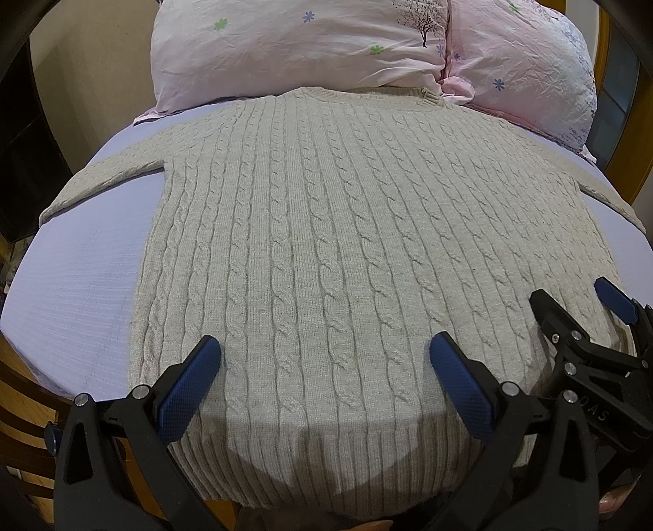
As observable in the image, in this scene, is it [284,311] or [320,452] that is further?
[284,311]

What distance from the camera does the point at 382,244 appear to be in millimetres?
136

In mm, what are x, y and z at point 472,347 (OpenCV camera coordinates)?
(71, 38, 101)

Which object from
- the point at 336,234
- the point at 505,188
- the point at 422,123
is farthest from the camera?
the point at 422,123

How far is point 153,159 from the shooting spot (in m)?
0.21

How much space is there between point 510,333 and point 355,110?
273mm

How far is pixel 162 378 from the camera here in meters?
0.07

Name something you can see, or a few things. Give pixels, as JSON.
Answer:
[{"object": "beige cable-knit sweater", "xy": [327, 229]}, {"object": "lavender sheet", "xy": [82, 262]}]

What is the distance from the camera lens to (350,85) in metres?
0.30

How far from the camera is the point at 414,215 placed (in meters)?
0.15

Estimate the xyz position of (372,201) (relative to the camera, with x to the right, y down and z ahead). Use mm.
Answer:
(31, -42, 157)

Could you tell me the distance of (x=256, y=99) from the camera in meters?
0.29

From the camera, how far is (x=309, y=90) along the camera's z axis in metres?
0.29

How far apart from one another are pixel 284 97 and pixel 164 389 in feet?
1.18

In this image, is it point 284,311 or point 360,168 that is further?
point 360,168

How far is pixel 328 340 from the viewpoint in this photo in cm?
10.7

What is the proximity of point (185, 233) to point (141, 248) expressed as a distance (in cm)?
4.1

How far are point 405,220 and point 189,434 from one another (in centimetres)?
16.3
